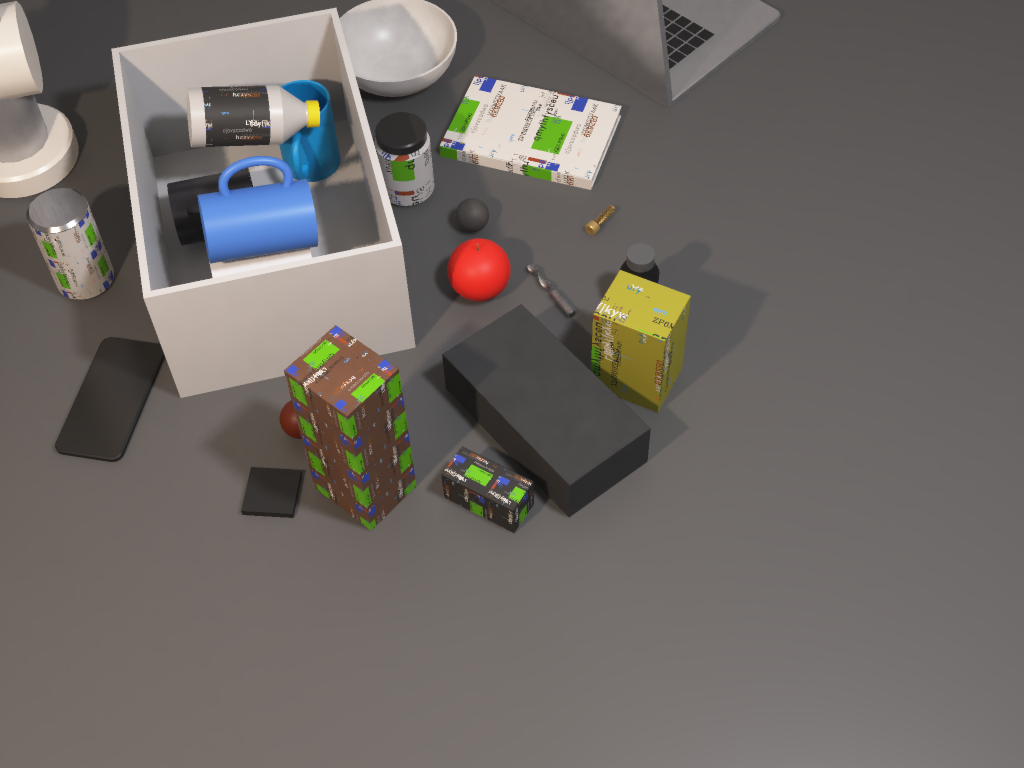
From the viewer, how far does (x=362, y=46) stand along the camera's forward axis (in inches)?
71.72

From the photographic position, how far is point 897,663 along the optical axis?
1321 millimetres

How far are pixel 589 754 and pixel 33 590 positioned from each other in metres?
0.570

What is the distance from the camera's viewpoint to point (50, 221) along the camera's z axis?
1.511 metres

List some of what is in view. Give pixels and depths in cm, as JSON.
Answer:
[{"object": "bowl", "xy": [398, 45], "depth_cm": 183.5}, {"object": "jar", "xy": [405, 158], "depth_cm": 160.9}]

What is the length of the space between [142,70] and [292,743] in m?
0.802

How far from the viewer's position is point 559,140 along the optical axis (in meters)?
1.711

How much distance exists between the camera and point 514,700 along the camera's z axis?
1.308m

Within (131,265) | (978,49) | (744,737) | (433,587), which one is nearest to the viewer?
(744,737)

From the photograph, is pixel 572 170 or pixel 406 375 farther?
pixel 572 170

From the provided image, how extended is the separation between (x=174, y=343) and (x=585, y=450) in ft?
1.435

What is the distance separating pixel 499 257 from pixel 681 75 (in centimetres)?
41.1

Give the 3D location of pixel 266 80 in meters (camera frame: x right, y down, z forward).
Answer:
(-0.294, -0.363, 1.681)

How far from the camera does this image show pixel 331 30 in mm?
1647

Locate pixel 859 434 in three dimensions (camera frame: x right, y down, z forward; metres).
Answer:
(0.364, 0.053, 1.472)

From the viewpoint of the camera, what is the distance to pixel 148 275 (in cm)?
140.0

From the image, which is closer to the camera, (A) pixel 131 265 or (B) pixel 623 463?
(B) pixel 623 463

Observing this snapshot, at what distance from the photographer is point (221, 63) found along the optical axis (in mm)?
1645
